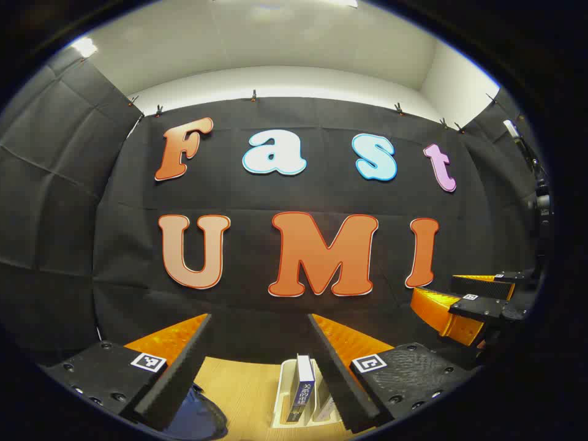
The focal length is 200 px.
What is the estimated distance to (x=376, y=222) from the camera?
2.183 feet

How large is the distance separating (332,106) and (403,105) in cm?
63.0

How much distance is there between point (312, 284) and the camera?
615mm

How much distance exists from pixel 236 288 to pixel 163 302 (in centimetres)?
34.1

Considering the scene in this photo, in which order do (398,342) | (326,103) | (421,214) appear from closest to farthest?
(398,342), (421,214), (326,103)

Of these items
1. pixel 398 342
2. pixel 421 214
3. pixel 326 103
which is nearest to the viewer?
pixel 398 342

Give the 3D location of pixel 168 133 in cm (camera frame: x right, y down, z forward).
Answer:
(-58.4, -49.5, 72.1)

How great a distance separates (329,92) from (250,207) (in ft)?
3.01

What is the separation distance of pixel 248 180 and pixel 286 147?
0.22 metres

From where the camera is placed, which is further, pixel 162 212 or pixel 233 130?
pixel 233 130

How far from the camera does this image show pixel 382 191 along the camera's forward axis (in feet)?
2.30

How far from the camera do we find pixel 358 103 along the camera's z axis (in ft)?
2.70

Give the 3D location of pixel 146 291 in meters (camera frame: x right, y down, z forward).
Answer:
(-0.602, 0.343, 0.599)

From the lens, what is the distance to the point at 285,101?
0.81m

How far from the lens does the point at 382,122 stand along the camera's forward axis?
2.637 feet

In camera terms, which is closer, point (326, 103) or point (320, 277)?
point (320, 277)

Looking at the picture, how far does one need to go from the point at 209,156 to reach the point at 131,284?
0.70 m

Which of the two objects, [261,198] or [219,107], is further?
[219,107]

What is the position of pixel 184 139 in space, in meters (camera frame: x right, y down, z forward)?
(-0.481, -0.425, 0.718)

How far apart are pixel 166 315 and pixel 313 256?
0.66 metres

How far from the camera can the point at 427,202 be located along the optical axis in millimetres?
722

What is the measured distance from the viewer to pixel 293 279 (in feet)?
2.02

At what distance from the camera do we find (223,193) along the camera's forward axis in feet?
2.21
